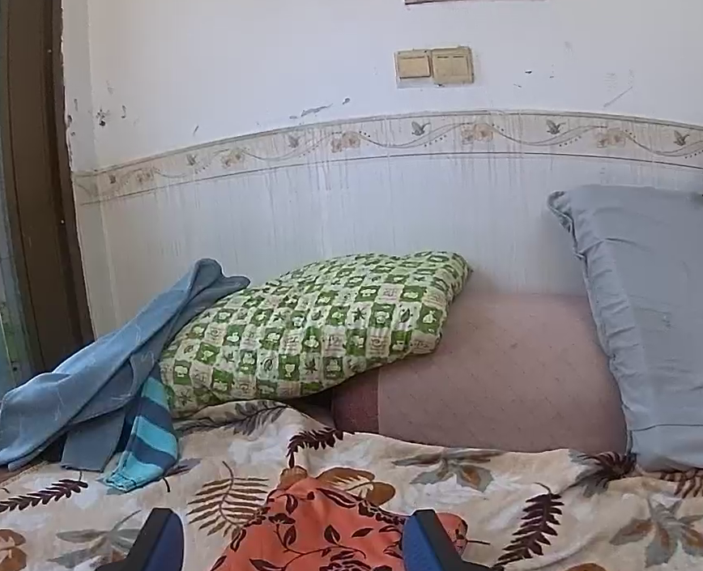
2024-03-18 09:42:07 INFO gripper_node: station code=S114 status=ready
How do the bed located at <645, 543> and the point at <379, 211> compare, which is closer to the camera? the bed located at <645, 543>
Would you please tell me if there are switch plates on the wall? Yes, there are.
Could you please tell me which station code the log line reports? The log line reports station code S114.
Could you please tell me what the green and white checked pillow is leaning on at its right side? It is resting against the pinkish-brown cushion next to it.
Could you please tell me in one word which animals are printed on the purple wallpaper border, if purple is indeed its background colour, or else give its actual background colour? Beige
